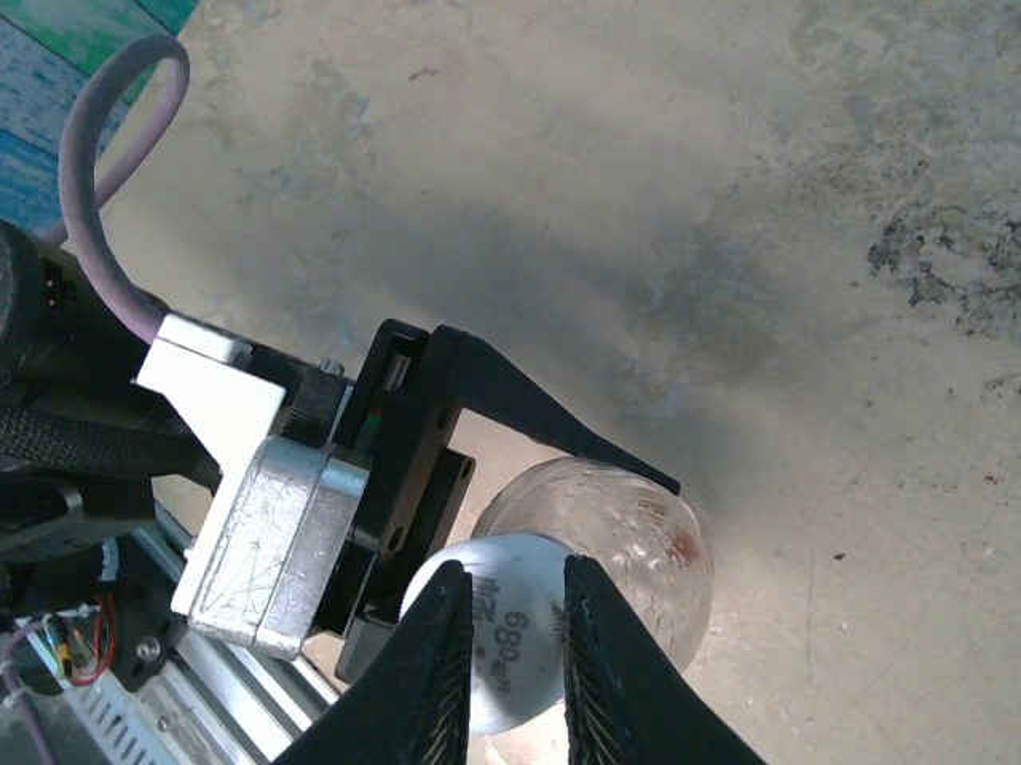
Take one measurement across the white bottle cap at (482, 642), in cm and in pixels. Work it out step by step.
Physical size ≈ 2.9 cm
Opposite edges: (475, 733), (492, 536)
Apparent size = sqrt((492 - 475)^2 + (733 - 536)^2) = 198 px
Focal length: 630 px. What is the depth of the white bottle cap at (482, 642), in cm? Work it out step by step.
Distance from the camera = focal length * physical size / apparent size = 630 * 2.9 / 198 = 9.2 cm
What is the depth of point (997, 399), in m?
0.303
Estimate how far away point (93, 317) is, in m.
0.162
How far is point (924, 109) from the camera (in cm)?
33.9
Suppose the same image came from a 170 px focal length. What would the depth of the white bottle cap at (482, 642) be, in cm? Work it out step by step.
Distance from the camera = focal length * physical size / apparent size = 170 * 2.9 / 198 = 2.5 cm
